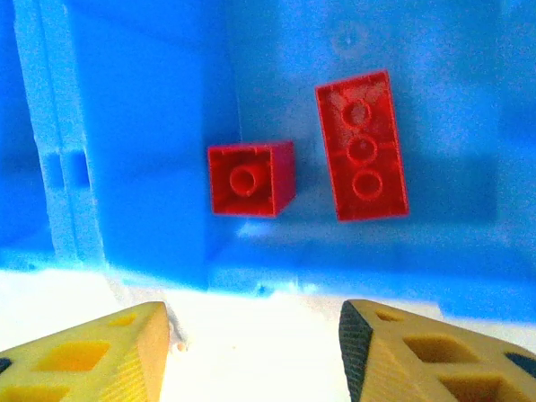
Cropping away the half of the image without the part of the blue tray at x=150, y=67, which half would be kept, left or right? left
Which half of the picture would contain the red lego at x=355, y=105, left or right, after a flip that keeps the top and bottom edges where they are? left
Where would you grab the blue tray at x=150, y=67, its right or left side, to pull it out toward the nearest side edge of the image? left
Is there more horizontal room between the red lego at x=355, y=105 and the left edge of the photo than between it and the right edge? yes
